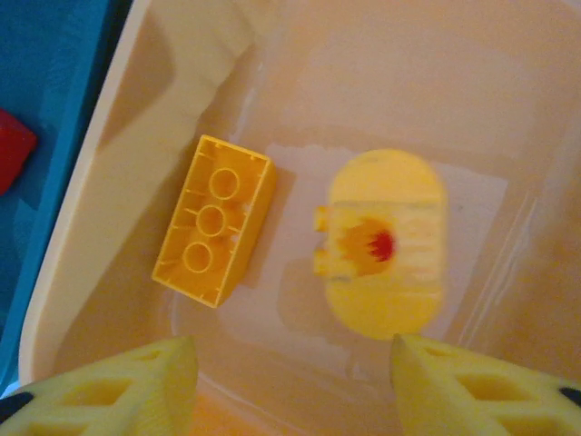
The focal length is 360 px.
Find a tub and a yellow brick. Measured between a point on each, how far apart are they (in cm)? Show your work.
Tub: pixel (101, 209), depth ≈ 11.7 cm
Yellow brick: pixel (214, 221), depth ≈ 14.4 cm
Gap across the image ≈ 3.3 cm
Depth gap = 14.4 - 11.7 = 2.7 cm
Straight-line distance = sqrt(gap across the image^2 + depth gap^2) = sqrt(3.3^2 + 2.7^2) = 4.3 cm
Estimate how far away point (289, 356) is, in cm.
15.7
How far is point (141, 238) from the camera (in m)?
0.141
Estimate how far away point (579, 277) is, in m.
0.115
